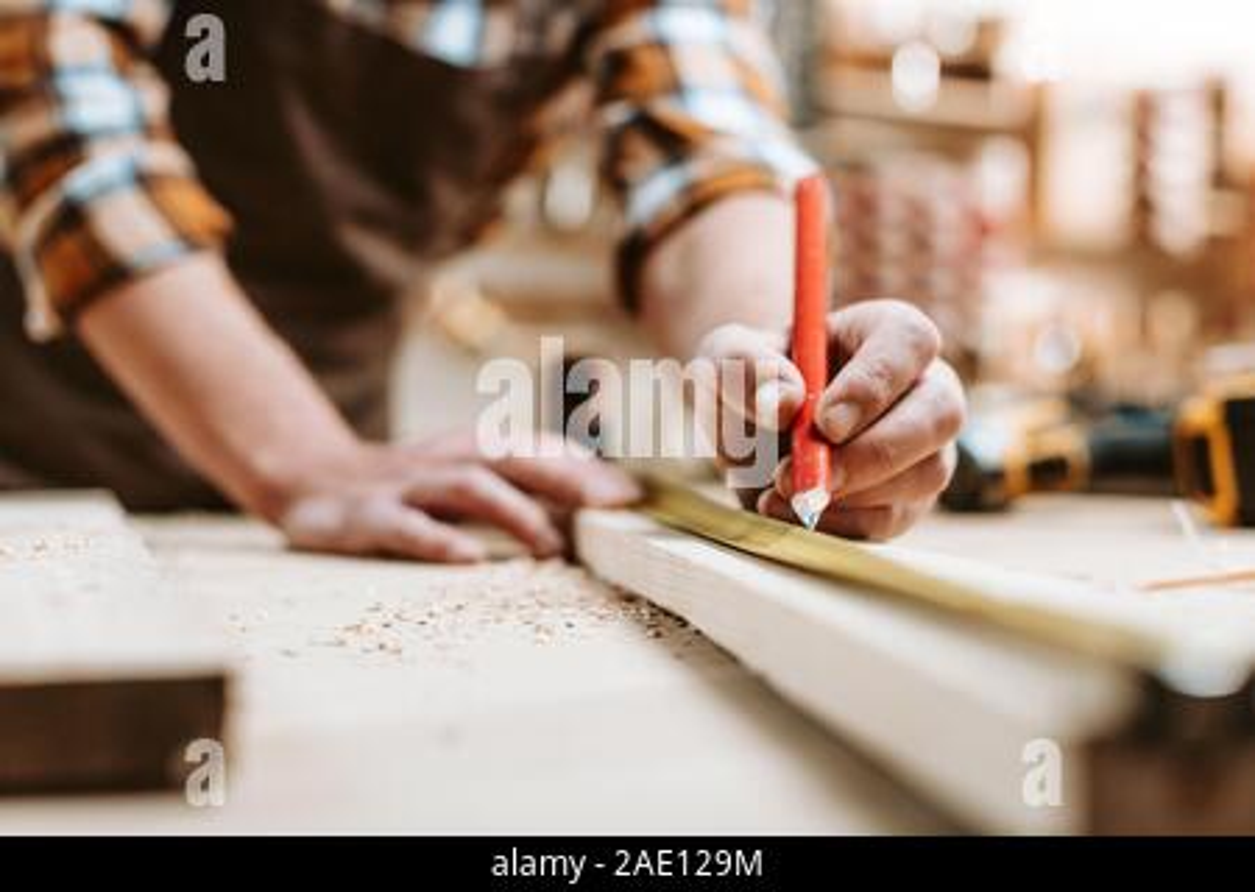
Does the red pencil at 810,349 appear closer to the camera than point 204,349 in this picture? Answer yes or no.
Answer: Yes.
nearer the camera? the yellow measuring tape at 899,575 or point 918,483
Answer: The yellow measuring tape at 899,575.
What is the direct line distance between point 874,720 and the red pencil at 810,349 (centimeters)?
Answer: 27.3 cm.
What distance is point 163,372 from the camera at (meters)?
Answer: 1.288 m.
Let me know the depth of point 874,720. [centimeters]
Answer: 74.8 cm.
